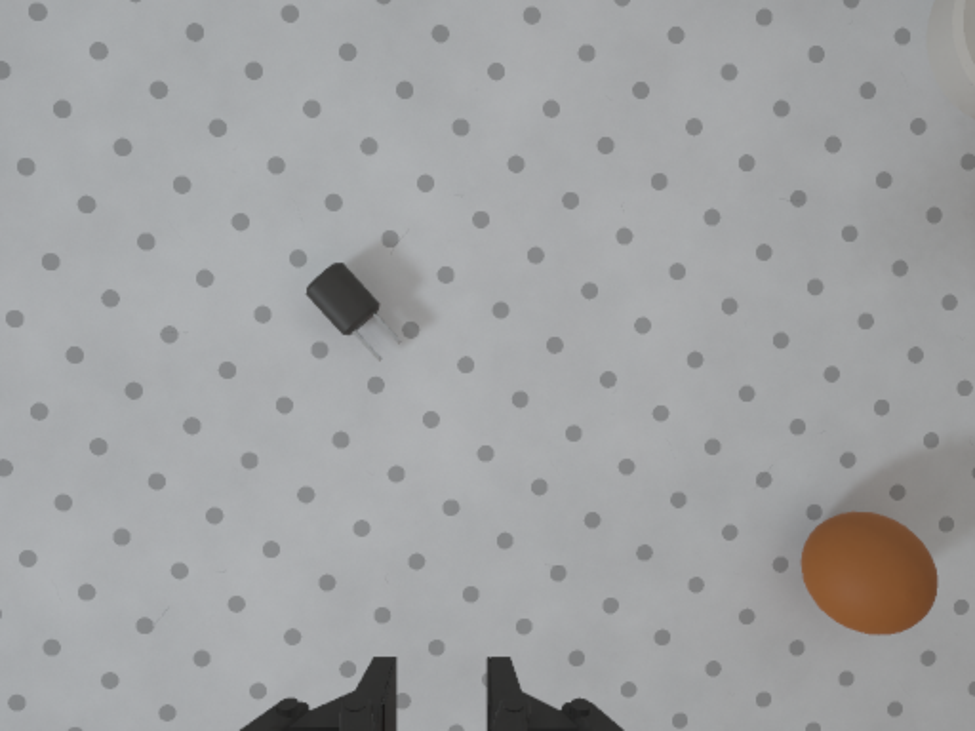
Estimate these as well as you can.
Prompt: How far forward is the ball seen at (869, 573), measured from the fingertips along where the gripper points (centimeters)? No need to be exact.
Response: Approx. 11 cm.

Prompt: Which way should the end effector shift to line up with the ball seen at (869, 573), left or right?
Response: Should be right.

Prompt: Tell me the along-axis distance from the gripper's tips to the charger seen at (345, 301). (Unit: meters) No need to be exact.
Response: About 0.14 m along the axis.

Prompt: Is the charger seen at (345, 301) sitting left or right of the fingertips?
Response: Confirmed: left.

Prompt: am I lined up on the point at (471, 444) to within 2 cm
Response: no

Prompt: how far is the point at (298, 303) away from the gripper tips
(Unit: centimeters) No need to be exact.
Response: 21 cm.

